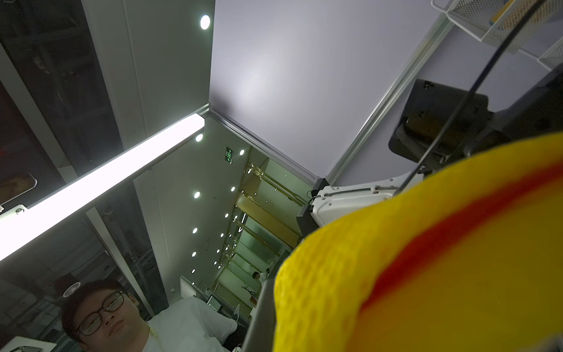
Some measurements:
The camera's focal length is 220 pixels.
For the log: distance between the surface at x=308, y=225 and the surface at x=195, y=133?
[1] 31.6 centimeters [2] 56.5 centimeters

[2]

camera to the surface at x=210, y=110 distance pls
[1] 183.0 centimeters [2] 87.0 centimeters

[2]

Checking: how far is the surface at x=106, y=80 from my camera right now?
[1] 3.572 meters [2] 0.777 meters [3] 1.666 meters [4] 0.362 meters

[3]

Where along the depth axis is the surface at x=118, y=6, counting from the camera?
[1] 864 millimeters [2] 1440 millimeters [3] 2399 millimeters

[2]

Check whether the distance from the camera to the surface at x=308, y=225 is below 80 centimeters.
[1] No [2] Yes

[2]

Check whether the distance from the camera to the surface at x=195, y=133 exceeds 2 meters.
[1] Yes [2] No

[2]

